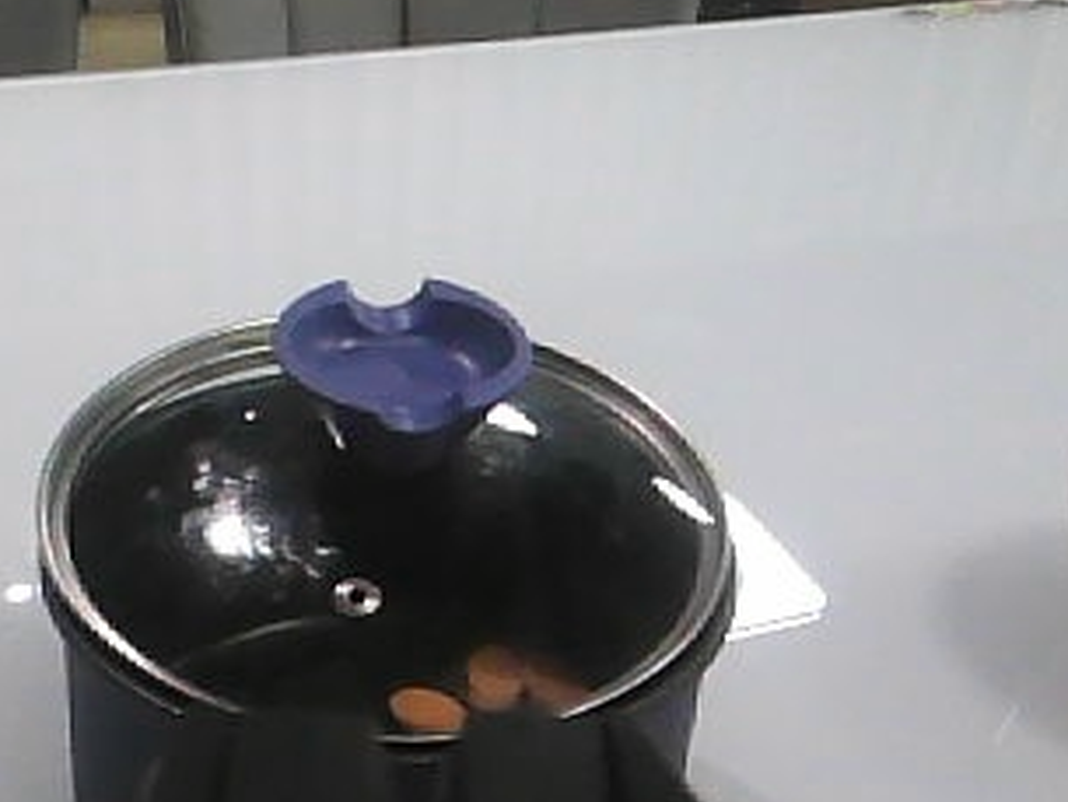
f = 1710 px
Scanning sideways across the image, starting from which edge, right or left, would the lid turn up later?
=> Right
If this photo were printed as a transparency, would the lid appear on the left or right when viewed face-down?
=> Right
